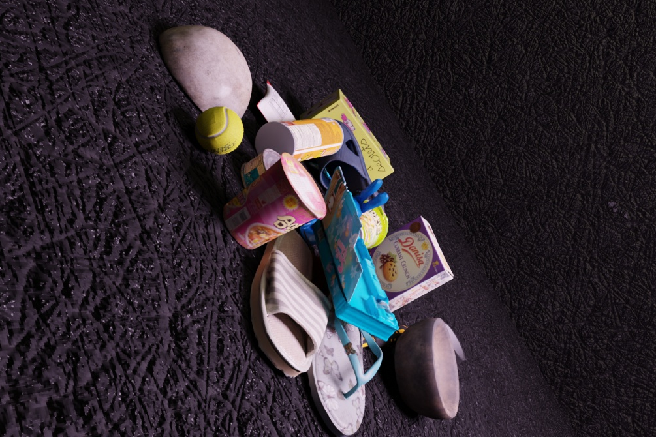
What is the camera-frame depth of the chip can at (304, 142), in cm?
108.6
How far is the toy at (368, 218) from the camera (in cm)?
102.6
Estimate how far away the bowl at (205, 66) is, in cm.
94.2
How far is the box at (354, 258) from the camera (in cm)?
85.2
